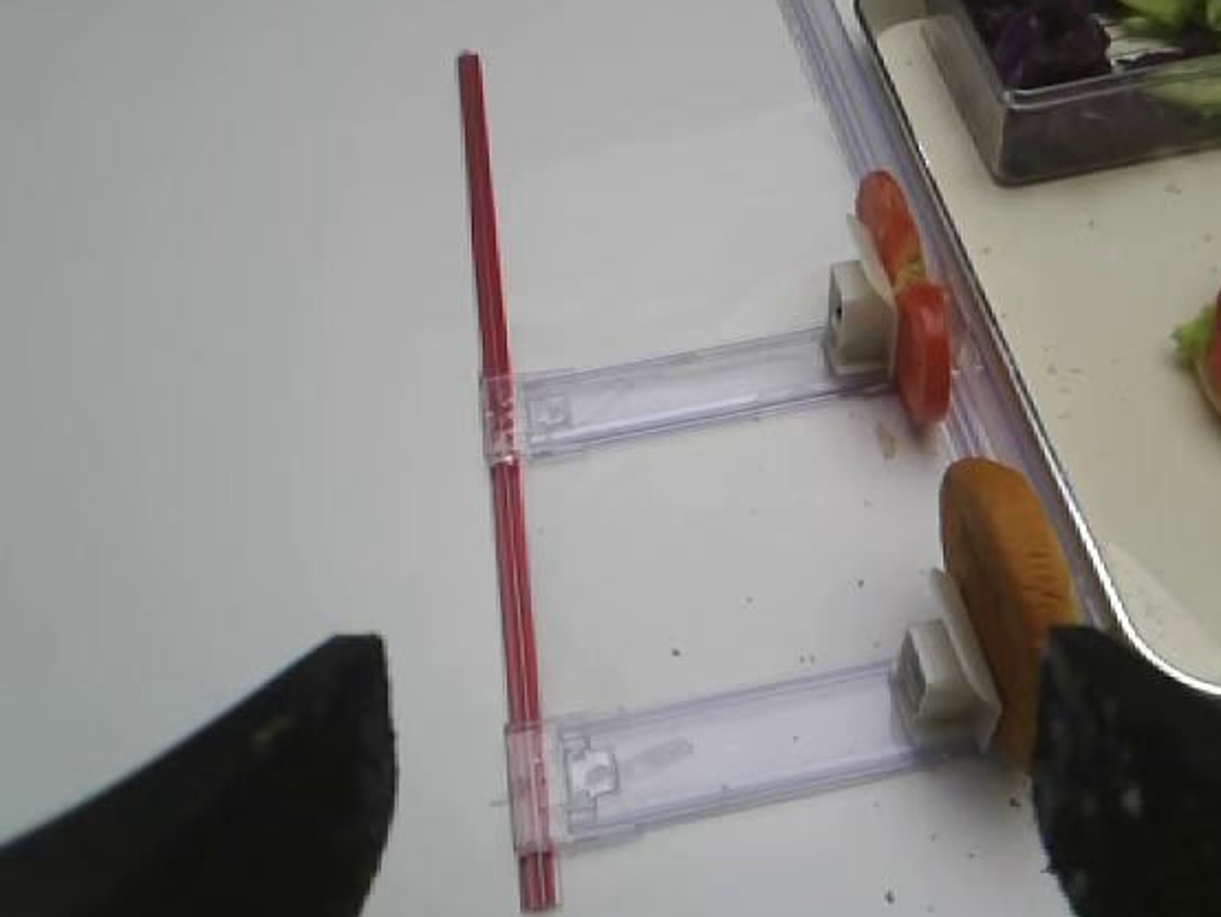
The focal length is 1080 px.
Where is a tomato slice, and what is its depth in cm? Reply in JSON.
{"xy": [922, 303], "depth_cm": 35.2}
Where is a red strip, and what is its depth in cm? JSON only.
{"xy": [516, 607], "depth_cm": 36.5}
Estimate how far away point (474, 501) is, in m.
0.39
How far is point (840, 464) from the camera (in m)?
0.39
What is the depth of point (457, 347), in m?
0.43
